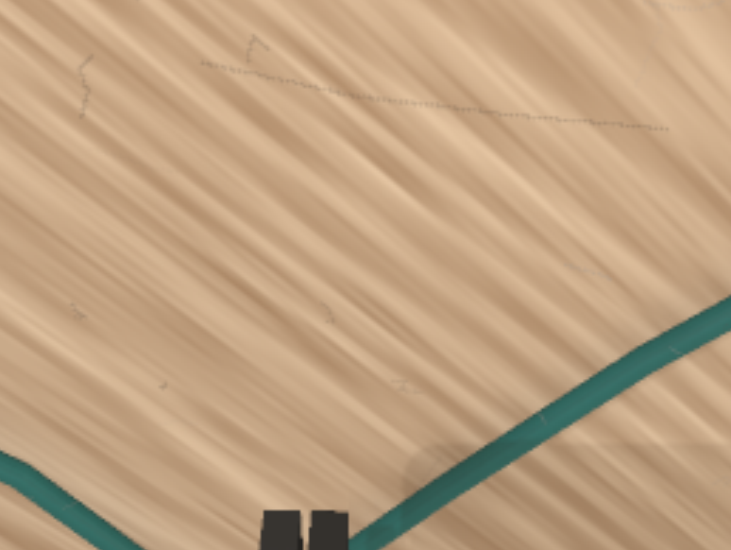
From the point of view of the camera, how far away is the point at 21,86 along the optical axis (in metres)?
0.13

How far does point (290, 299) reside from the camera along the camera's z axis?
148mm

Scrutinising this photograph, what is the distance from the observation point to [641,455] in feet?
0.54

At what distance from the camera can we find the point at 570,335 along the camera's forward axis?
15.1cm
